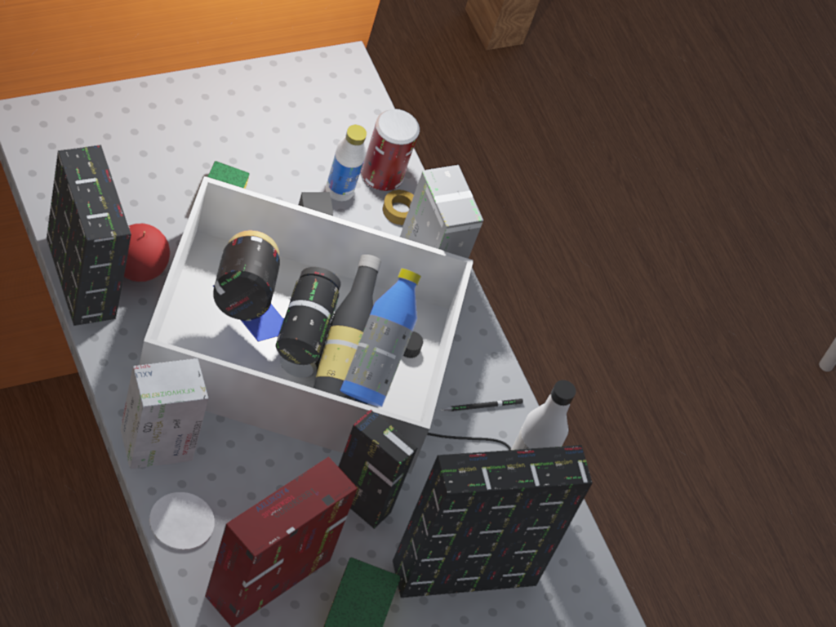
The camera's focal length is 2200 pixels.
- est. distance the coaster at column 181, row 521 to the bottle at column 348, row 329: 36 centimetres
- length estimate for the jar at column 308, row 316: 14 centimetres
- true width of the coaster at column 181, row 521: 9 centimetres
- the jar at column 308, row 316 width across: 6 centimetres
